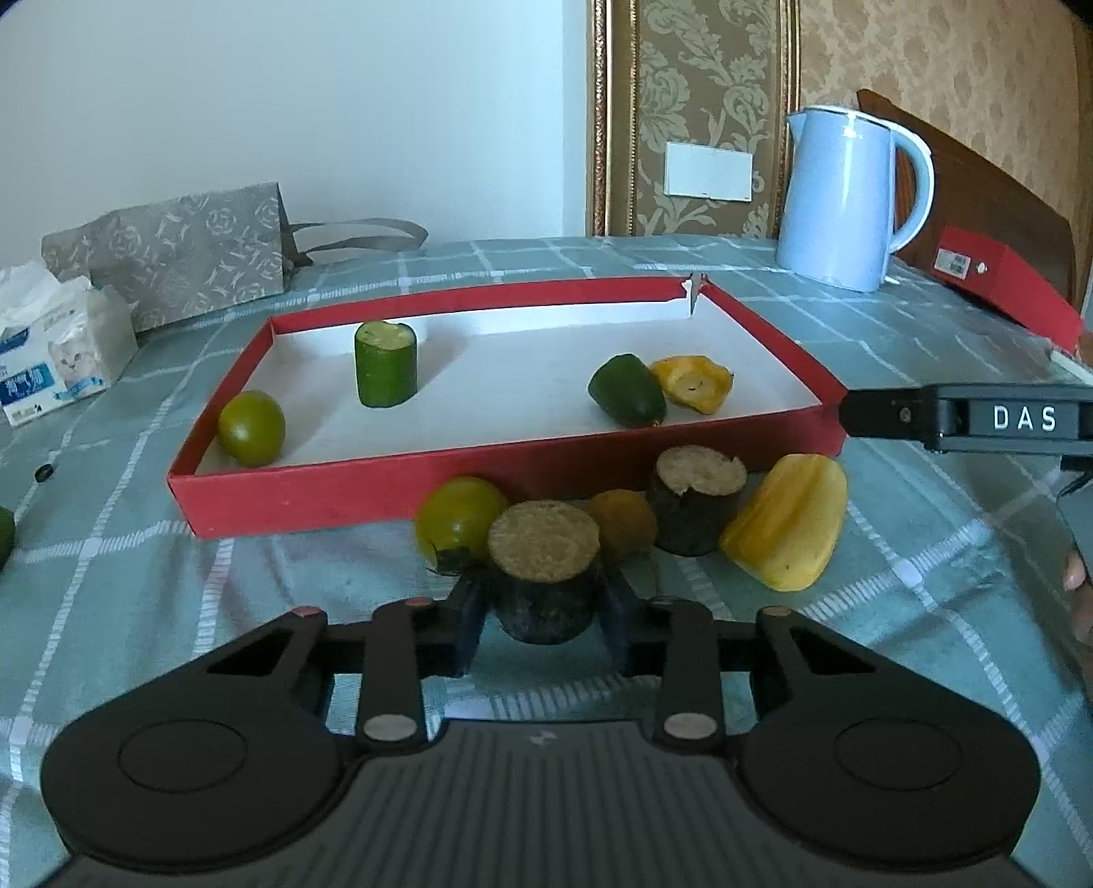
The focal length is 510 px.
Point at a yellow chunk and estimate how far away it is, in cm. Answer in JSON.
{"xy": [783, 535], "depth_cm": 15.6}
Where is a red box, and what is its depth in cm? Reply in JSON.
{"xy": [225, 501], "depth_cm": 17.3}
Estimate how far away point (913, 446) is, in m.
0.249
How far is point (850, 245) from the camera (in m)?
0.509
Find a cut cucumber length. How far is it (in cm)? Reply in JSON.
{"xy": [384, 346], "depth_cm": 25.1}
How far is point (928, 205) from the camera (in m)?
0.458
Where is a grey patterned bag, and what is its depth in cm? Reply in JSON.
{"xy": [195, 254], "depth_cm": 39.2}
